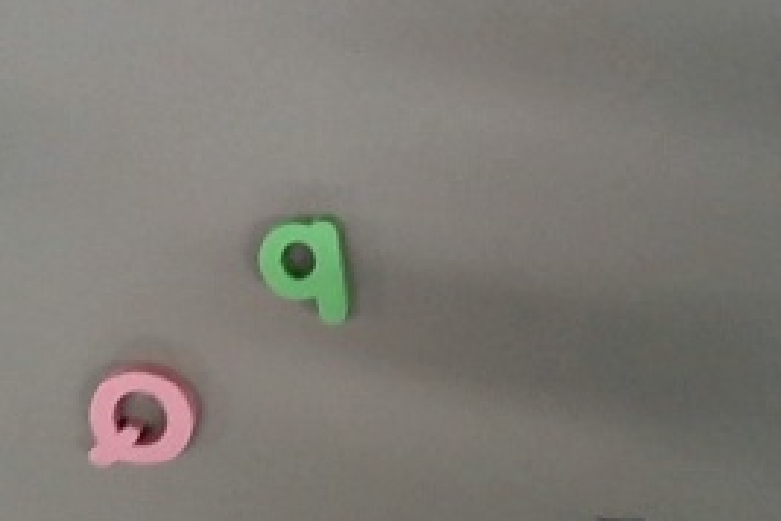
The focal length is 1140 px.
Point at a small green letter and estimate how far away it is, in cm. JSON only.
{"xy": [299, 261], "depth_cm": 34.8}
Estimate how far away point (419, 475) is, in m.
0.362
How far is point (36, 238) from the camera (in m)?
0.351
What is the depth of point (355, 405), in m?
0.358
